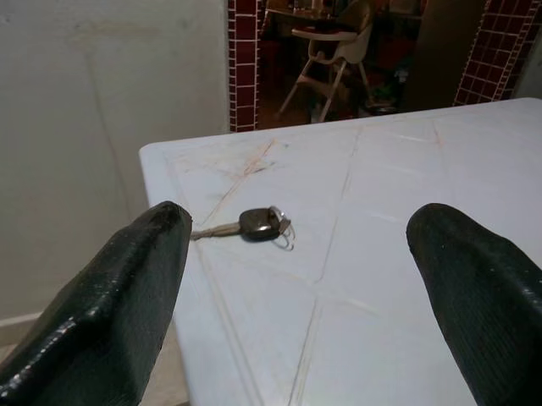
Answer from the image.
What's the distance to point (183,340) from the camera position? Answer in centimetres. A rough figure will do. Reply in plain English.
Point (183,340) lies at roughly 20 centimetres from the camera.
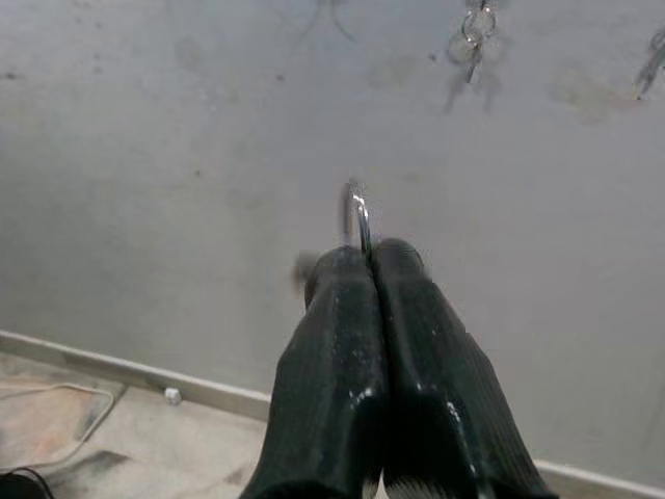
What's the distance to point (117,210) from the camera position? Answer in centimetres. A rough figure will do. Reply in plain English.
Point (117,210) lies at roughly 89 centimetres from the camera.
